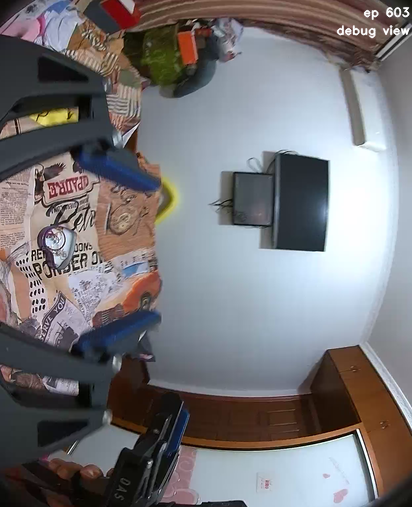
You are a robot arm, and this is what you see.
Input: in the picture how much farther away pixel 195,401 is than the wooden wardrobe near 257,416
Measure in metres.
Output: 0.25 m
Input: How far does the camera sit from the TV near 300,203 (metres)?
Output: 1.36 m
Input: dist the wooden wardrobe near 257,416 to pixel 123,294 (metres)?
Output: 1.93 m
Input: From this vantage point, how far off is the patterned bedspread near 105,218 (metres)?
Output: 0.65 m
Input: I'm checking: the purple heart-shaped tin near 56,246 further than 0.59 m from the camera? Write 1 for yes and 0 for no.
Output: 0
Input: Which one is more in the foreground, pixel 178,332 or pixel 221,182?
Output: Pixel 221,182
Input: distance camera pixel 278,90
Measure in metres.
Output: 1.21 m
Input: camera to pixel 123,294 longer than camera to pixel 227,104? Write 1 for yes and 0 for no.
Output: 0
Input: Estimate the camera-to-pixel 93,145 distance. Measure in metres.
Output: 0.08 m
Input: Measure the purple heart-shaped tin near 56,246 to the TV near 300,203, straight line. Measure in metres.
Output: 1.48 m
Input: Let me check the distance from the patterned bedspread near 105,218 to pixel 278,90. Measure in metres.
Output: 1.65 m
